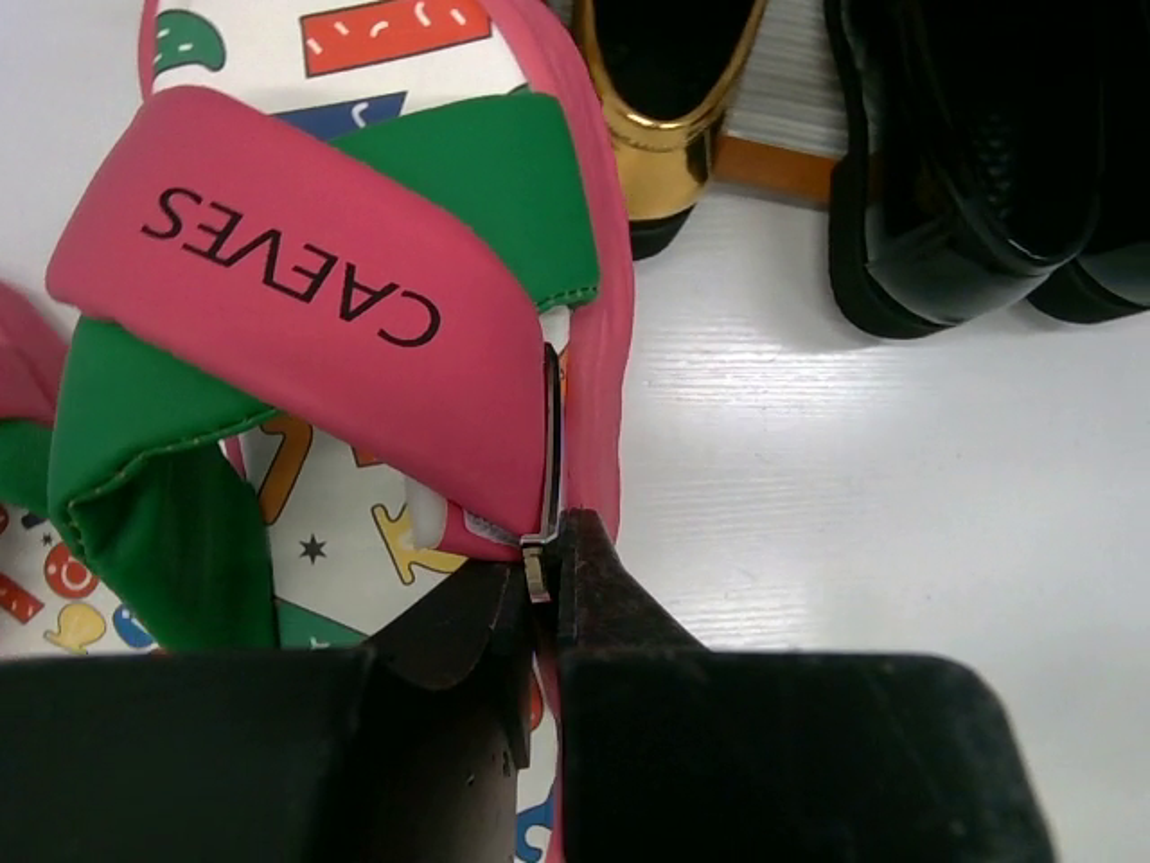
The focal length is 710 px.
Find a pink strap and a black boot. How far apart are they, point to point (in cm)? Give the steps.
Pink strap: at (234, 241), depth ~ 10.5 cm
Black boot: at (967, 198), depth ~ 25.4 cm
Gap across the image ~ 20.2 cm
Depth gap = 25.4 - 10.5 = 14.9 cm
Straight-line distance = sqrt(gap across the image**2 + depth gap**2) = sqrt(20.2**2 + 14.9**2) = 25.1 cm
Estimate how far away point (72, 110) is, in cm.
33.2
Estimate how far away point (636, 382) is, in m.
0.36
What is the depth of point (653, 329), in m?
0.36
